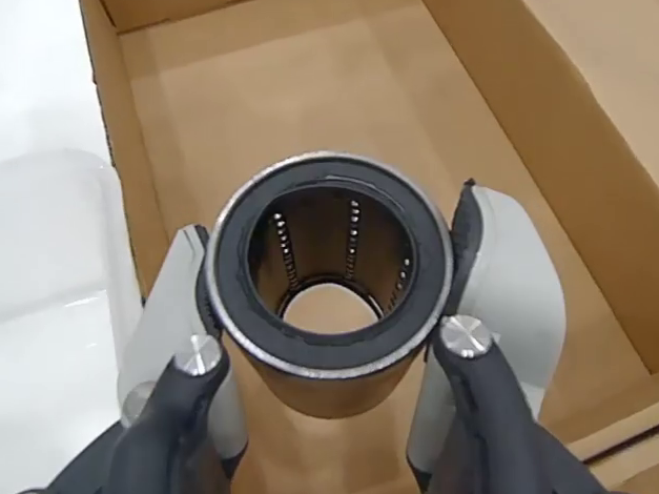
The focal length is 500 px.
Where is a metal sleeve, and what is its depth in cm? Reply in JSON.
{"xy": [325, 377], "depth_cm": 9.5}
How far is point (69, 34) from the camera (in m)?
0.33
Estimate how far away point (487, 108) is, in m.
0.30
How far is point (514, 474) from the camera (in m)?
0.07
